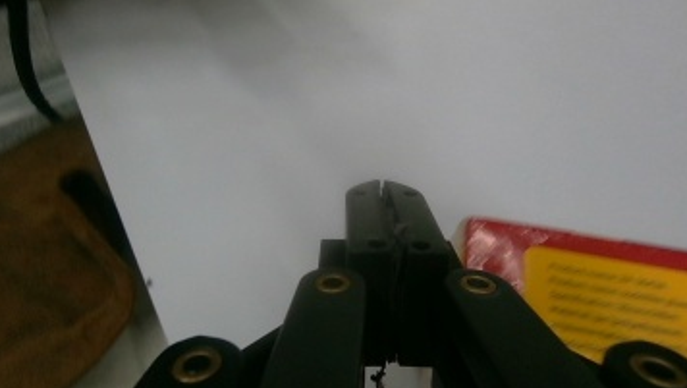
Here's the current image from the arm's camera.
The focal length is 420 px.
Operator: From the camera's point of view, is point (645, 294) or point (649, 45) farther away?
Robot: point (649, 45)
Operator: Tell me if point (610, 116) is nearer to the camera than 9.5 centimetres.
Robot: No.
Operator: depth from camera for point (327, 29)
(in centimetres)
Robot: 22.9
